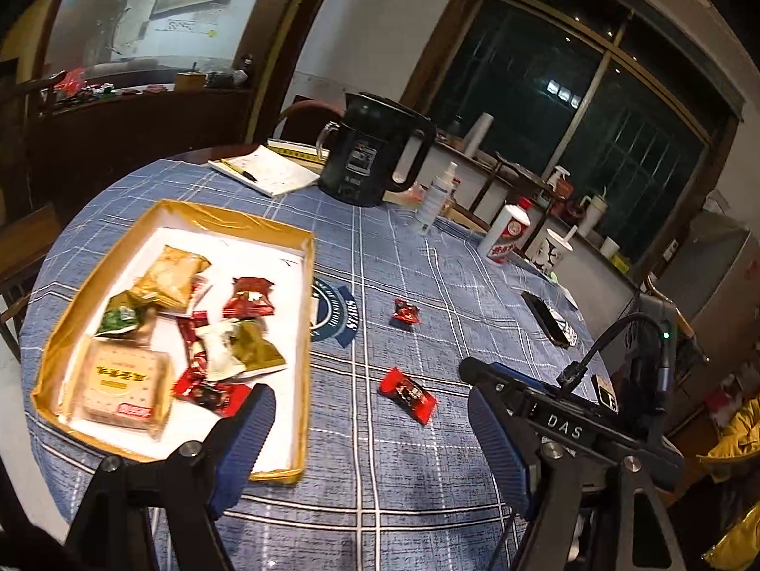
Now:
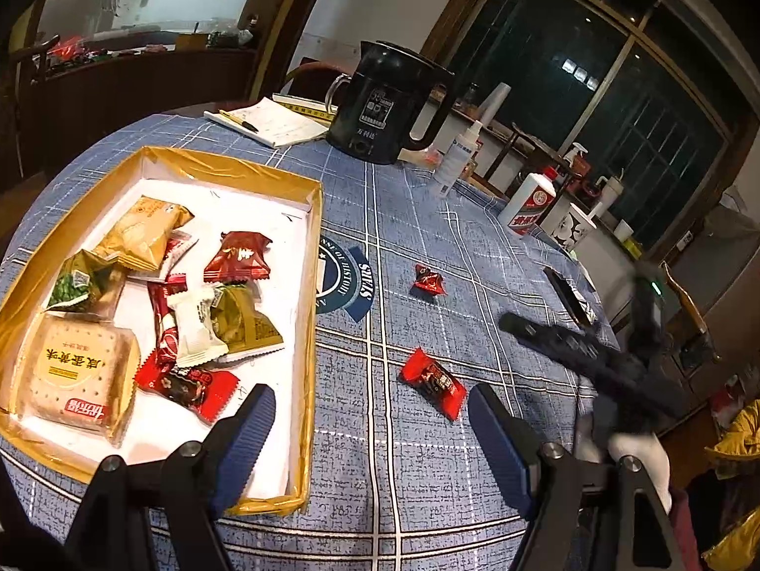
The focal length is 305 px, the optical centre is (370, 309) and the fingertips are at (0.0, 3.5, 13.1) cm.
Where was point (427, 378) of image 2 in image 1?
[400, 391]
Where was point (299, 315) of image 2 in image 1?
[298, 343]
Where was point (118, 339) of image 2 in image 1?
[158, 360]
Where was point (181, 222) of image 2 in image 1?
[201, 269]
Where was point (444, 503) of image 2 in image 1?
[417, 490]
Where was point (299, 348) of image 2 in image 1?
[298, 367]
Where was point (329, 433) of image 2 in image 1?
[322, 431]
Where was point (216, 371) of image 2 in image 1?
[236, 384]
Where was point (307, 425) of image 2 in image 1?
[304, 423]
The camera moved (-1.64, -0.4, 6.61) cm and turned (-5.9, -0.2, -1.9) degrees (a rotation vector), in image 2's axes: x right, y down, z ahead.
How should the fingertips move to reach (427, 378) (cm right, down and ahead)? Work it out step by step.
Same point in image 1: (400, 391)
Lens distortion: small
With the camera's turn undone = (400, 391) rotated by (5.9, 0.2, 1.9) degrees = (398, 359)
Parallax in x = 398 - 427 = -29 px
Pixels from centre = 398 - 370 = 28 px
Depth = (focal length × move right - pixels from centre × move ahead) / parallax = (305 × (-1.64) - 28 × 6.61) / (-29) = (-500.2 - 185.08) / (-29) = -685.28 / (-29) = 23.6 cm
Right of the camera ≈ 4.5 cm
Down from the camera ≈ 5.5 cm
Offset = (right, down, depth) - fingertips = (4.5, 5.5, 23.6) - (0.0, 3.5, 13.1) = (4.5, 2.0, 10.5) cm
Is that point where the fingertips would close? no
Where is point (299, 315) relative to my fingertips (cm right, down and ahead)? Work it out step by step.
Same point in image 1: (298, 343)
Lens distortion: small
With the camera's turn undone = (298, 343) rotated by (5.9, 0.2, 1.9) degrees = (299, 309)
Parallax in y = 309 - 315 = -6 px, too small to triangulate
Estimated depth ≈ 22.9 cm
Right of the camera = (x - centre x) × depth / focal length = (299 - 370) × 22.9 / 305 = -5.3 cm
Down from the camera = (y - centre y) × depth / focal length = (315 - 309) × 22.9 / 305 = 0.5 cm
Offset = (right, down, depth) - fingertips = (-5.3, 0.5, 22.9) - (0.0, 3.5, 13.1) = (-5.3, -3.0, 9.8) cm
Is that point where the fingertips would close? no
